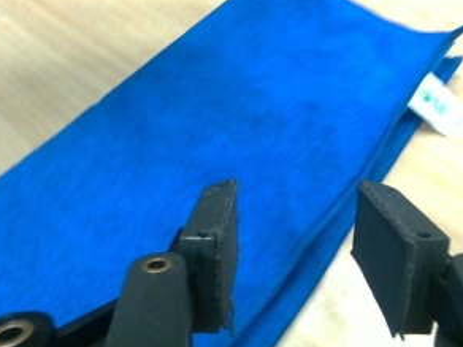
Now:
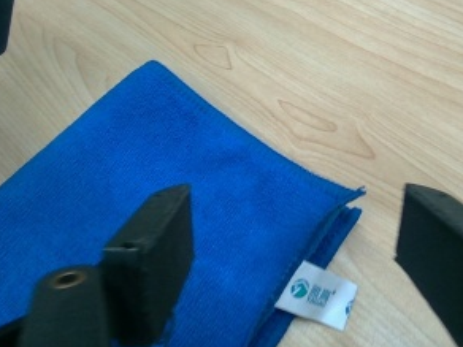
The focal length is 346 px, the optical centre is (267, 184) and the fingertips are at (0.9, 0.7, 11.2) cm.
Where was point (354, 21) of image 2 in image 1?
out of view
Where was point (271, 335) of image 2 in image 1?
[402, 135]
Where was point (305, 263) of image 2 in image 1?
[430, 75]
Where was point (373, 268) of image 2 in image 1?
out of view
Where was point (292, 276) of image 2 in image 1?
[420, 85]
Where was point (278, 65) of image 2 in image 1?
out of view
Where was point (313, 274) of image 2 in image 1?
[435, 87]
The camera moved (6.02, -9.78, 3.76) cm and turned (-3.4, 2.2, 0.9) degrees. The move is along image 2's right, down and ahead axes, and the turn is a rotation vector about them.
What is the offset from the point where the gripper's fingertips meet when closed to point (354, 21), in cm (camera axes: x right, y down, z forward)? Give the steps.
Match in image 1: out of view, so can't triangulate
Depth by eye ≈ 22.3 cm
Right of the camera = (x − centre x) × depth ÷ focal length = (354 − 267) × 22.3 ÷ 346 = 5.6 cm
Down from the camera = (y − centre y) × depth ÷ focal length = (21 − 184) × 22.3 ÷ 346 = -10.5 cm
Offset = (right, down, depth) − fingertips = (5.6, -10.5, 22.3) − (0.9, 0.7, 11.2) = (4.7, -11.2, 11.1) cm
Would closing now pinch that exact spot? no
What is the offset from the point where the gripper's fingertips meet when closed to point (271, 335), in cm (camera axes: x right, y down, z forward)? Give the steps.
Match in image 1: (402, 135)
Lens distortion: small
With the camera's turn undone = (402, 135) rotated by (3.4, -2.2, -0.9) degrees = (387, 113)
Shift in y = 113 − 335 = -222 px
Pixels from centre = 113 − 184 = -71 px
Depth = (focal length × move down − pixels from centre × move ahead) ÷ shift = (346 × (-9.78) − (-71) × 3.76) ÷ (-222) = (-3383.88 − (-266.96)) ÷ (-222) = -3116.92 ÷ (-222) = 14.0 cm
Right of the camera = (x − centre x) × depth ÷ focal length = (271 − 267) × 14.0 ÷ 346 = 0.2 cm
Down from the camera = (y − centre y) × depth ÷ focal length = (335 − 184) × 14.0 ÷ 346 = 6.1 cm
Offset = (right, down, depth) − fingertips = (0.2, 6.1, 14.0) − (0.9, 0.7, 11.2) = (-0.7, 5.4, 2.8) cm
Would closing now pinch that exact spot? no
